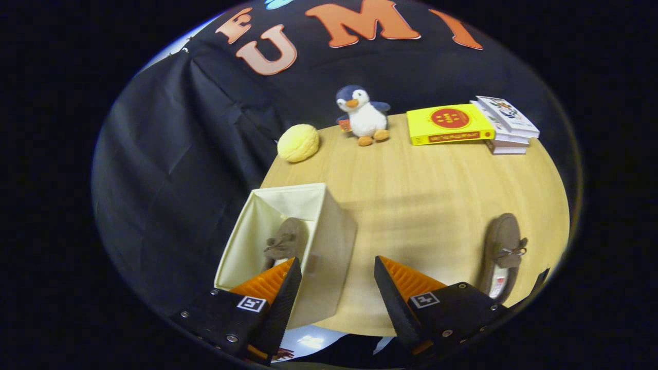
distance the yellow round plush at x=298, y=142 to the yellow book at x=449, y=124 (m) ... 0.496
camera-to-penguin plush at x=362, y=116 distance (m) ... 0.469
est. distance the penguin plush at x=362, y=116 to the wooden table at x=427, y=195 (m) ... 0.327
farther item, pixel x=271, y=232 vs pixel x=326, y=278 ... pixel x=271, y=232
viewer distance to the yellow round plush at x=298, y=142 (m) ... 0.555
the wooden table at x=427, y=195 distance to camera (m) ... 0.347
